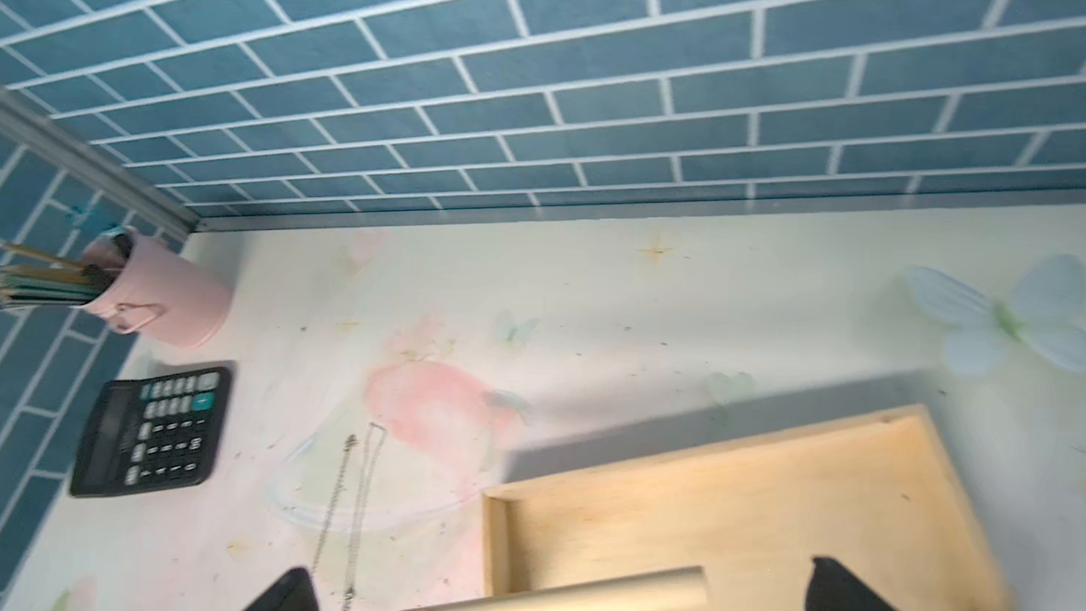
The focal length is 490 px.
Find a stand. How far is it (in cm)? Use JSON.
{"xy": [495, 578], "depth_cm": 36.1}
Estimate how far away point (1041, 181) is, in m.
0.388
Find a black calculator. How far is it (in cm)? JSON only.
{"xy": [154, 427], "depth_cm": 53.1}
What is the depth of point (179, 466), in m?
0.506
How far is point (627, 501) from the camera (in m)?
0.377
